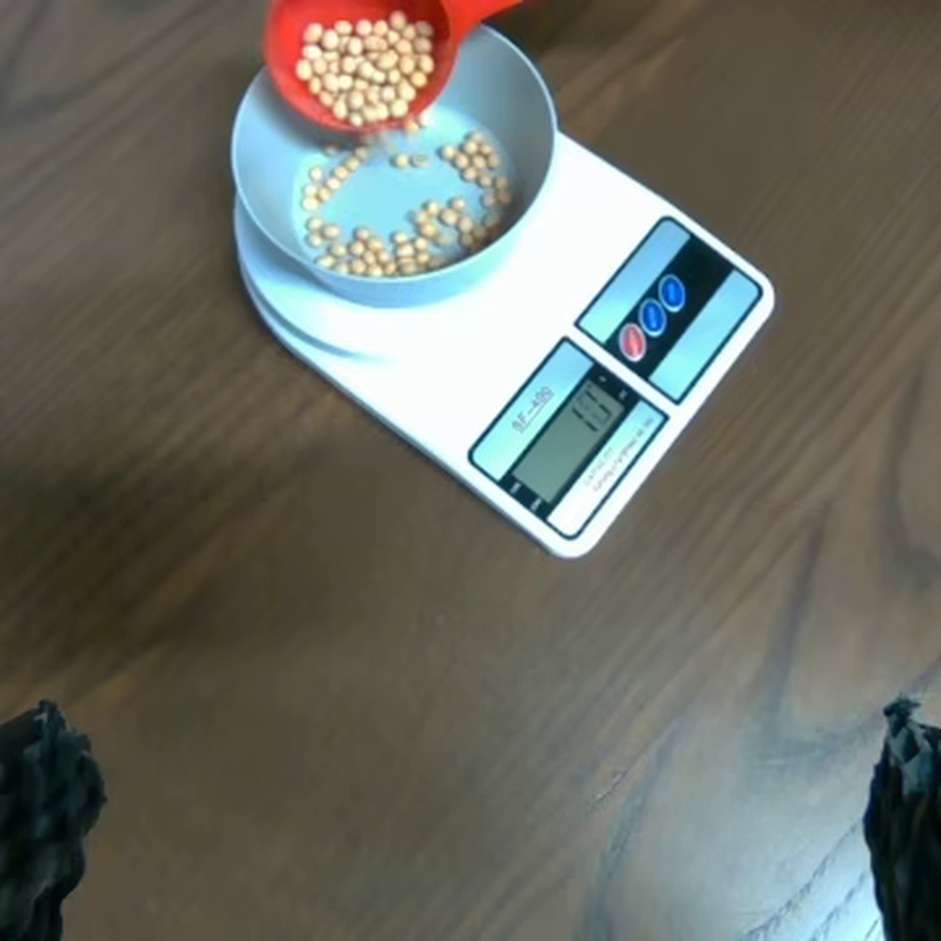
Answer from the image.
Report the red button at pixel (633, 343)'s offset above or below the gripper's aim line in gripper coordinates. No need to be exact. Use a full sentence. The TCP, moving up or down in gripper coordinates to center on the red button at pixel (633, 343), needs to go 4 cm down.
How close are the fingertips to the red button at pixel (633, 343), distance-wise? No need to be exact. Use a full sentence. The distance from the fingertips to the red button at pixel (633, 343) is 28 cm.
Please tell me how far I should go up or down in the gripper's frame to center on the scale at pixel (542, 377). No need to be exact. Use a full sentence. For the arm to point straight at the scale at pixel (542, 377), its up/down shift in the end effector's frame is 5 cm down.
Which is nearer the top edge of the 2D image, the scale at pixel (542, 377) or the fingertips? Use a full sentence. The scale at pixel (542, 377) is nearer the top of the 2D image than the fingertips.
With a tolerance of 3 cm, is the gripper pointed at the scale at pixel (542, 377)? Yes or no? No.
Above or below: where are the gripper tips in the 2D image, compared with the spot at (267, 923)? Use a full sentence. The gripper tips appear above the spot at (267, 923) in the 2D image.
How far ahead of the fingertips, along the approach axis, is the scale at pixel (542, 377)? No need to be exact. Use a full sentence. The forward distance from the fingertips along the tool axis to the scale at pixel (542, 377) is 26 cm.
